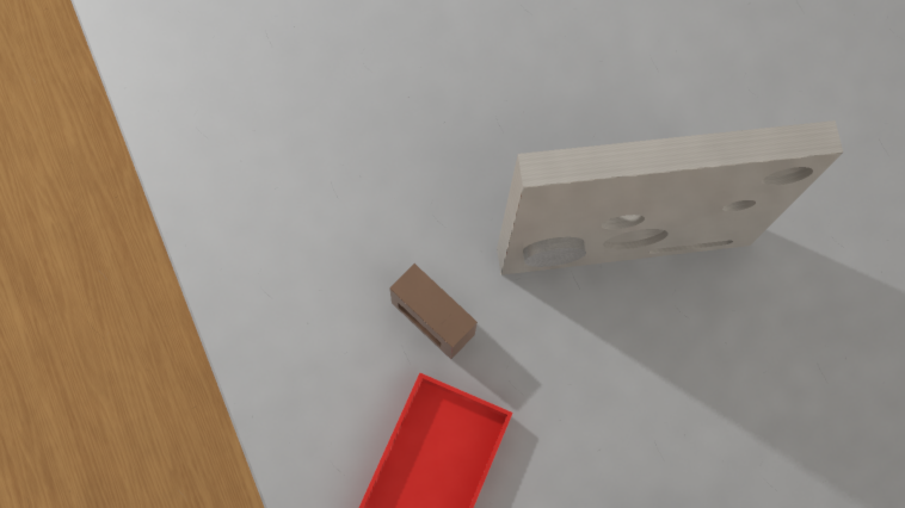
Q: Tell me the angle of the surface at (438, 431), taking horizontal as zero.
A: 0 deg
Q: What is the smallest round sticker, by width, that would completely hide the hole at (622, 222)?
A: 3.2 cm
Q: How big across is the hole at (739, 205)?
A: 2.4 cm
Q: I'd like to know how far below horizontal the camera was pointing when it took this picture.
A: 74 deg
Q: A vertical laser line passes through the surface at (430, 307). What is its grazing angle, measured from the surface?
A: 90 deg
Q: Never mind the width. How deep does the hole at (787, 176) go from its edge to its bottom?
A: 0.7 cm
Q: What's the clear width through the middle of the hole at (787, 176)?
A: 3.4 cm
